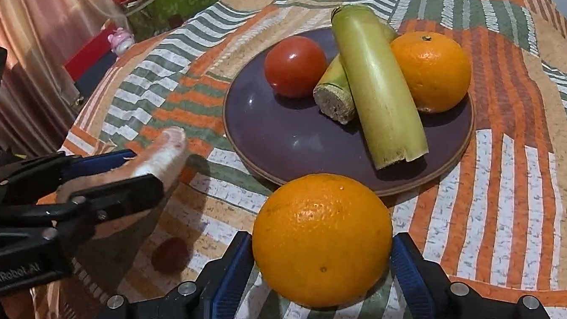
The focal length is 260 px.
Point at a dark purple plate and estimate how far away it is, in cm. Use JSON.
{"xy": [285, 138], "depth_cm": 18.4}
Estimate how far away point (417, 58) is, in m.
0.149
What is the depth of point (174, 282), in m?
0.134
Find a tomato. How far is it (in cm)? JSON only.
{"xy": [295, 64], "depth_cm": 17.6}
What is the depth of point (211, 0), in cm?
124.7
